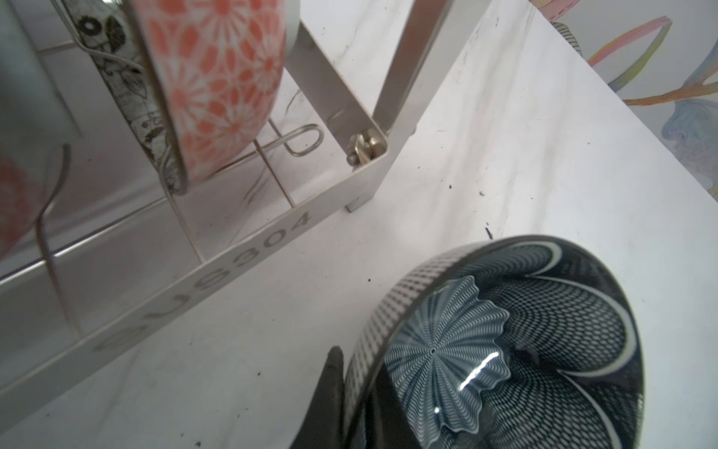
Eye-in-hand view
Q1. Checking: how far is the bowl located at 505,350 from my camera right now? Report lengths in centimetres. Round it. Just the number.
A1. 12

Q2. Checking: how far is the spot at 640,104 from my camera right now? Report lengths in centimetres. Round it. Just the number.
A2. 31

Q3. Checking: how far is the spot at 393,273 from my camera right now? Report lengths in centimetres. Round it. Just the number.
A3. 15

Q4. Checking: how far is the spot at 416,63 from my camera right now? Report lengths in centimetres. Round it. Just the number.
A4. 7

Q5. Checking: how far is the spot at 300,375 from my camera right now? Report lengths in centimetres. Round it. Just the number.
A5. 12

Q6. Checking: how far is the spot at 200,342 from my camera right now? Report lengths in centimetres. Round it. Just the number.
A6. 12

